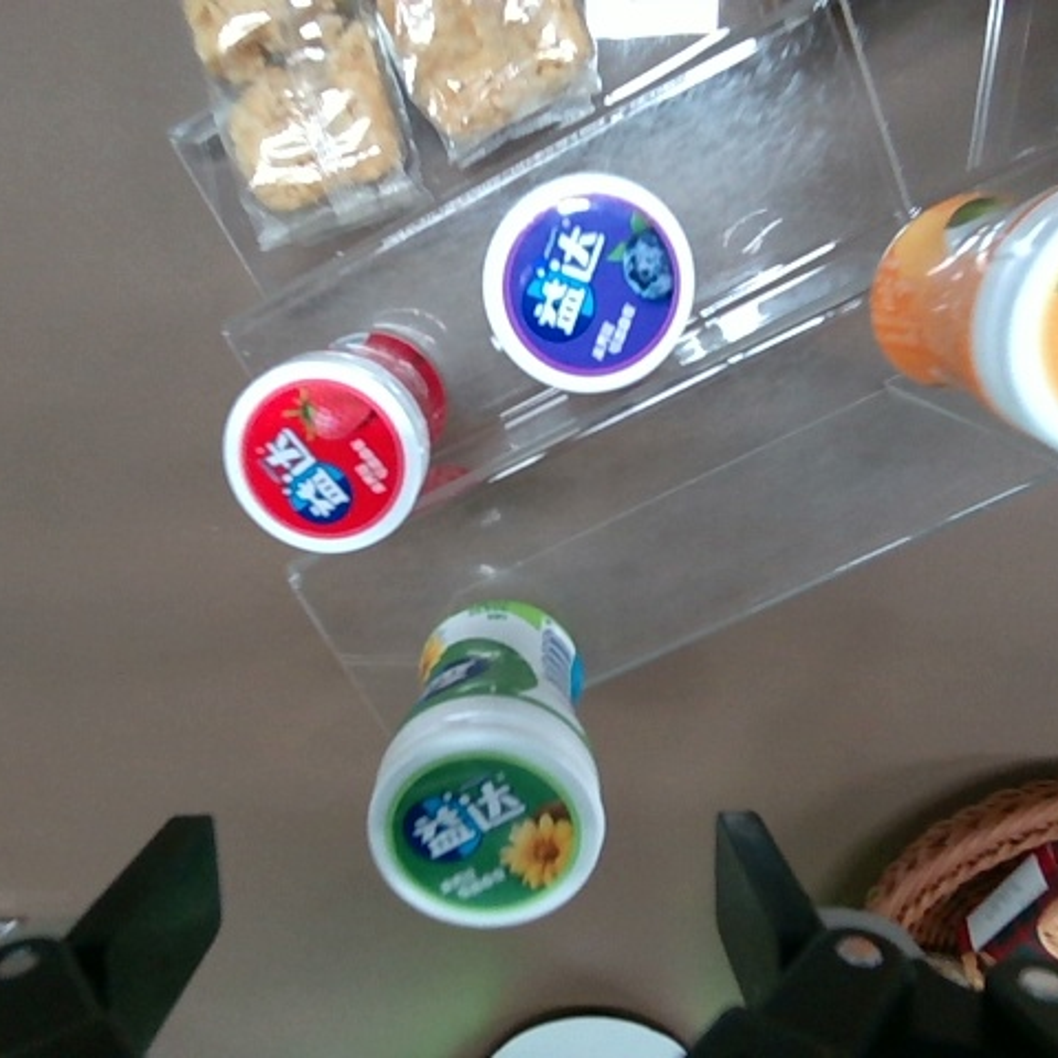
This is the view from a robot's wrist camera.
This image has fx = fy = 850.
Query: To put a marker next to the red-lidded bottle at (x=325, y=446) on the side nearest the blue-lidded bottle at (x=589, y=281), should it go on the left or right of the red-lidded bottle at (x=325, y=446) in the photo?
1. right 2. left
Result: 1.
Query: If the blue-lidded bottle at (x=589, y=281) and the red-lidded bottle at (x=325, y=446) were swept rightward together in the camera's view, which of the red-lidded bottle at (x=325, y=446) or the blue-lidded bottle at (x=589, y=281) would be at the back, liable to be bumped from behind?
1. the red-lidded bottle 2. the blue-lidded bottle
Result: 1.
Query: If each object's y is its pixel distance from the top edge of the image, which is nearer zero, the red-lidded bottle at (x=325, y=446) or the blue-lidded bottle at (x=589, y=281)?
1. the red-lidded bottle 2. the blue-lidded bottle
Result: 2.
